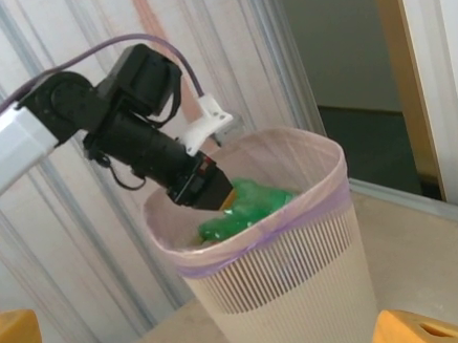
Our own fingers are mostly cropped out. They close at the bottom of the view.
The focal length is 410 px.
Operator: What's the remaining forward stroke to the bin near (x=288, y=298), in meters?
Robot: 0.280 meters
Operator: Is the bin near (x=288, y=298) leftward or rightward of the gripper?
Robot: right
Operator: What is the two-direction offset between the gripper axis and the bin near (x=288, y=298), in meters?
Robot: right by 0.090 meters; down by 0.248 meters
